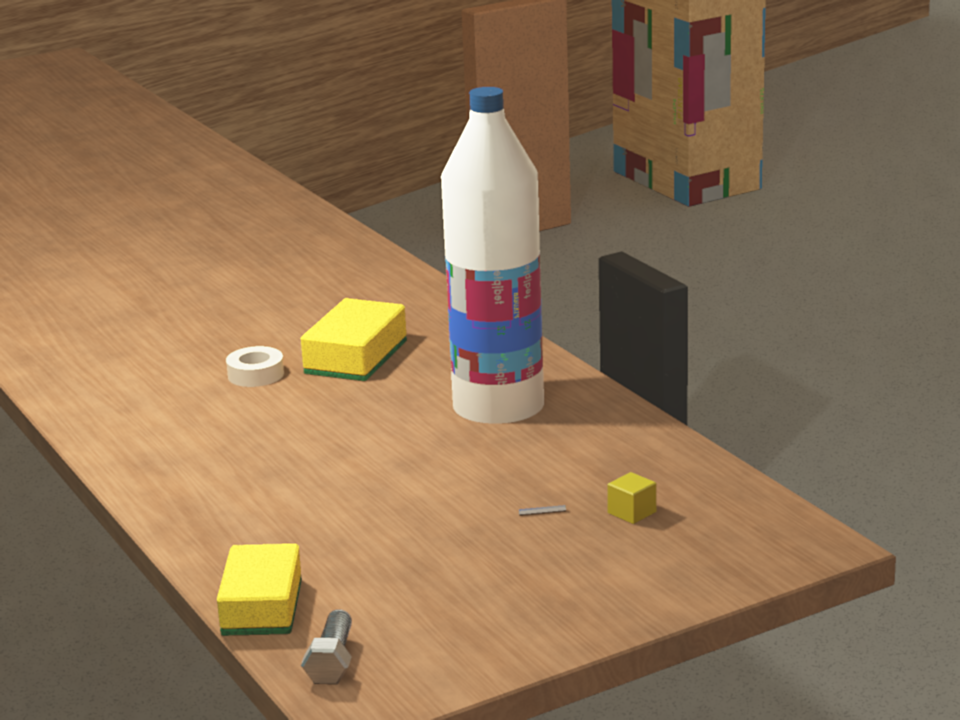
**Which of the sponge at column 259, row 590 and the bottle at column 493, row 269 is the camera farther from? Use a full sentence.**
Of the sponge at column 259, row 590 and the bottle at column 493, row 269, the camera is farther from the bottle.

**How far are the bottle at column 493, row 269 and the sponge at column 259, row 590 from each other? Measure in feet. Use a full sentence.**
In the real scene, the bottle at column 493, row 269 and the sponge at column 259, row 590 are separated by 1.4 ft, point to point.

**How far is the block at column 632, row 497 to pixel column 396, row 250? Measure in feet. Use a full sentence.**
The distance of the block at column 632, row 497 from pixel column 396, row 250 is about 2.3 ft.

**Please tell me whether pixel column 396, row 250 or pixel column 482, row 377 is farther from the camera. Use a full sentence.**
Comparing pixel column 482, row 377 and pixel column 396, row 250, the more distant object is pixel column 396, row 250.

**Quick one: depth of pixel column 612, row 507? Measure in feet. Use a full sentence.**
Pixel column 612, row 507 sits 5.5 ft from the camera.

